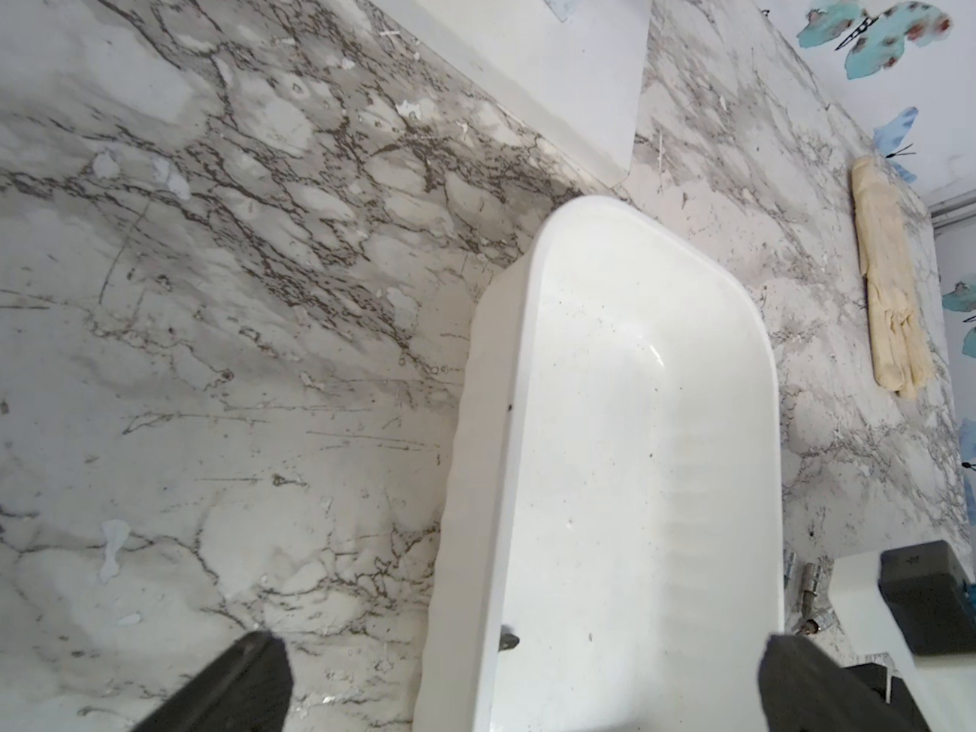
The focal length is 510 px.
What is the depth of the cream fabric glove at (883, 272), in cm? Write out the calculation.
Physical size: about 24.8 cm
Edge pixels: (861, 158), (909, 398)
Apparent size = sqrt((909 - 861)^2 + (398 - 158)^2) = 245 px
Depth = focal length * physical size / apparent size = 510 * 24.8 / 245 = 51.6 cm
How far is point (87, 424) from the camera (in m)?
0.150
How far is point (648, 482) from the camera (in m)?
0.289
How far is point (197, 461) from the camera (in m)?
0.165
